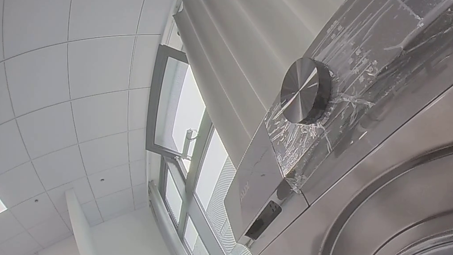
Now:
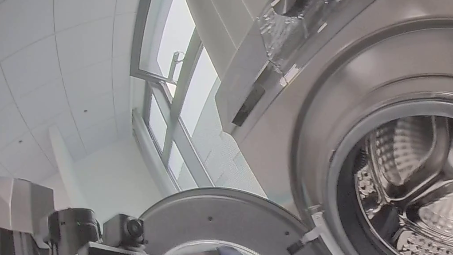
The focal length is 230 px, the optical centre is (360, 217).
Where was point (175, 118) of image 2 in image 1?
[190, 194]
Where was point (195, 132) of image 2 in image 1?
[209, 208]
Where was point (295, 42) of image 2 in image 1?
[315, 158]
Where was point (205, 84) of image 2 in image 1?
[217, 163]
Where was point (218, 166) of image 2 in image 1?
[234, 243]
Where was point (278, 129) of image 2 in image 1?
[301, 253]
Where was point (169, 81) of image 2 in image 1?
[184, 157]
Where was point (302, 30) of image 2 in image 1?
[324, 143]
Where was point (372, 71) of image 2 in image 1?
[424, 198]
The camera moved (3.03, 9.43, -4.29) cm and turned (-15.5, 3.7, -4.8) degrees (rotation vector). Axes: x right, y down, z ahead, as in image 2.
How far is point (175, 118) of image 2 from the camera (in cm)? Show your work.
Match in image 1: (190, 194)
Lens distortion: too large to triangulate
Estimated depth ≈ 204.7 cm
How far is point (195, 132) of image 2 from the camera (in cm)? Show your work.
Match in image 1: (209, 208)
Lens distortion: too large to triangulate
Estimated depth ≈ 202.1 cm
